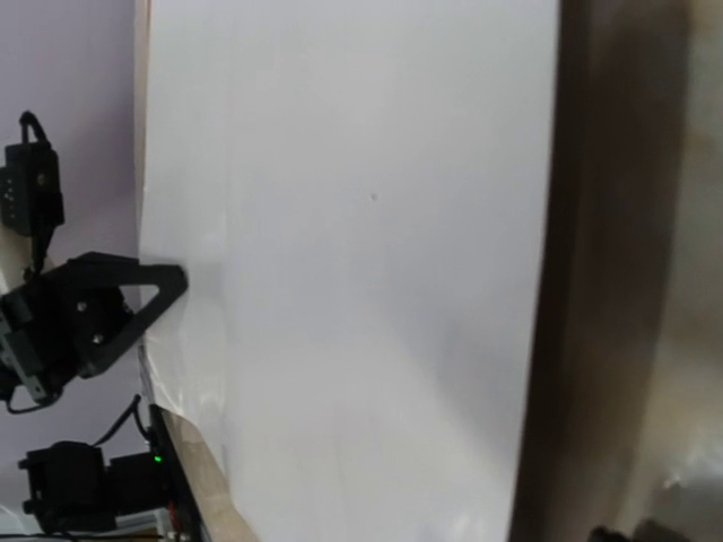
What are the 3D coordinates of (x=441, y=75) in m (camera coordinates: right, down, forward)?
(0.021, -0.048, 0.135)

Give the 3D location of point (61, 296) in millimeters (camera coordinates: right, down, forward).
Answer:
(-172, 15, 314)

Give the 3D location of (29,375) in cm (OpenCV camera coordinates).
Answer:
(-18.8, 6.0, 30.4)

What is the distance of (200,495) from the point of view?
47.1cm

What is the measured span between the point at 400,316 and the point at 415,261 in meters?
0.018

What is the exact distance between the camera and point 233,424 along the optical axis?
319mm

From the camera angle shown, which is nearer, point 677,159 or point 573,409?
point 677,159

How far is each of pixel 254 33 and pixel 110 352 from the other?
0.201 metres

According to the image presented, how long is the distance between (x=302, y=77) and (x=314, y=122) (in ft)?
0.066

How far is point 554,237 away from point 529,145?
20mm

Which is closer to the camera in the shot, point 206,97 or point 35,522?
point 206,97

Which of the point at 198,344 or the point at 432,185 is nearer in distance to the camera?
the point at 432,185

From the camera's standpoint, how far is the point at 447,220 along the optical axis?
139mm

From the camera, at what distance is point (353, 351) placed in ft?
0.618

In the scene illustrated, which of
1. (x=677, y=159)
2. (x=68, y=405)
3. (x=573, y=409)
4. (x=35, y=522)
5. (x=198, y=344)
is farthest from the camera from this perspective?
(x=68, y=405)

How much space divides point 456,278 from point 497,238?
18 mm

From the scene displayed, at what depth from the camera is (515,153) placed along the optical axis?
0.116m

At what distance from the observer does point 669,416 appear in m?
0.089

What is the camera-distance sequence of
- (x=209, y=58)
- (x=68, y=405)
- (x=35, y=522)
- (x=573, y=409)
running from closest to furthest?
1. (x=573, y=409)
2. (x=209, y=58)
3. (x=35, y=522)
4. (x=68, y=405)

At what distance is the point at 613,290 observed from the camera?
9.8 centimetres

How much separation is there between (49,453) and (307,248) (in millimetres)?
469

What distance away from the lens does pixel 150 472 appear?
562 millimetres

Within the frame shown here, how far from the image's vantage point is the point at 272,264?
0.798ft
